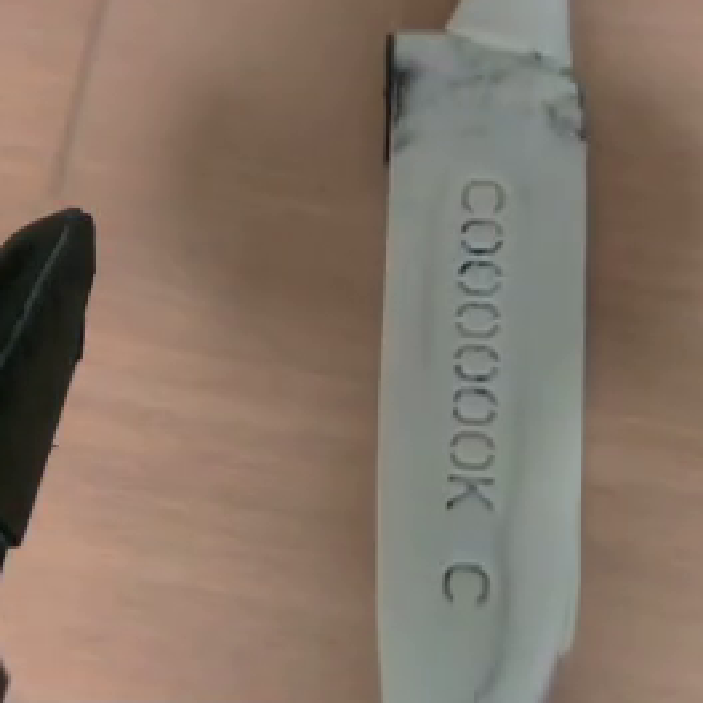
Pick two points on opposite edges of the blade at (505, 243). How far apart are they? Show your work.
Actual span ≈ 4.5 cm
Endpoints: (387, 241), (587, 246)
Apparent span = √((587 - 387)² + (246 - 241)²) = 200 px
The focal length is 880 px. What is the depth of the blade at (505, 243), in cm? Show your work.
Depth = focal length · actual span / apparent span = 880 · 4.5 / 200 = 19.8 cm
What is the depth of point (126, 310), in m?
0.220
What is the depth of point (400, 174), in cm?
20.3
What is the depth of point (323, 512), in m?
0.203
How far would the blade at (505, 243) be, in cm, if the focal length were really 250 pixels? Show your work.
Depth = focal length · actual span / apparent span = 250 · 4.5 / 200 = 5.6 cm
